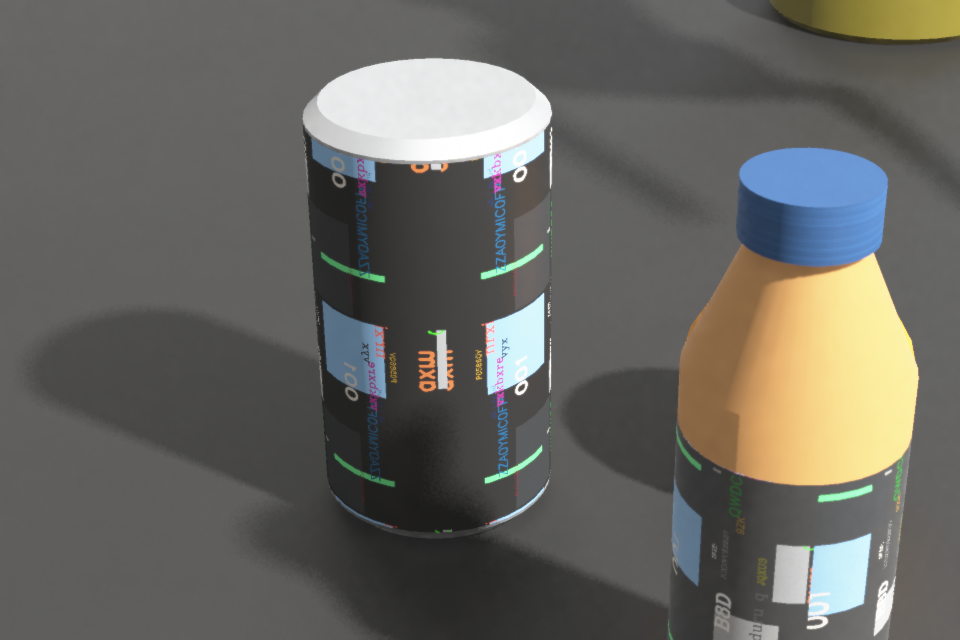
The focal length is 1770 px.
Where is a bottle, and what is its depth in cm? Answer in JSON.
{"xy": [794, 417], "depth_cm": 36.1}
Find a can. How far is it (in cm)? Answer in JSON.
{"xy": [432, 292], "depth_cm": 45.9}
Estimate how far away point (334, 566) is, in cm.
49.0
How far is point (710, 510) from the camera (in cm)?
38.2
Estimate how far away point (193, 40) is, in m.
0.87
